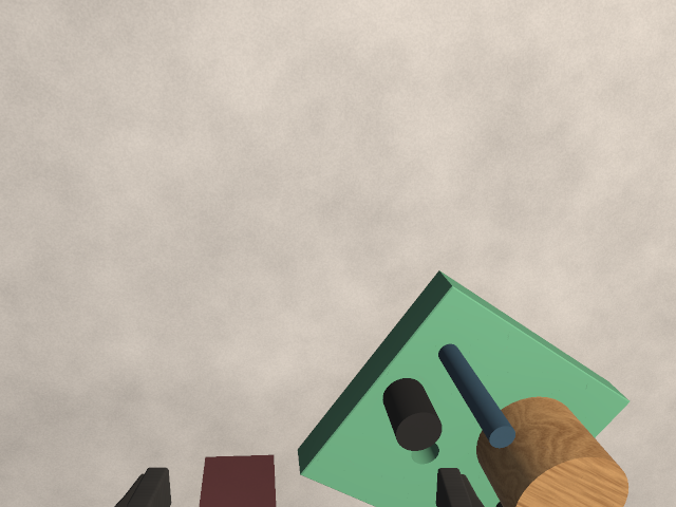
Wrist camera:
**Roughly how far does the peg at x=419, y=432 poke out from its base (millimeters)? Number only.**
22

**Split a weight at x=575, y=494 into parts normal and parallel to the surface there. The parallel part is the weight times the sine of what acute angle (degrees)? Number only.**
0

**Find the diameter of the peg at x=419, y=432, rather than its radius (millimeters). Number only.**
19

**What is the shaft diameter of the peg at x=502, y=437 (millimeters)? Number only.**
9

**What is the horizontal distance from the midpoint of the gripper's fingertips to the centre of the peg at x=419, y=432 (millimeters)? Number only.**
58

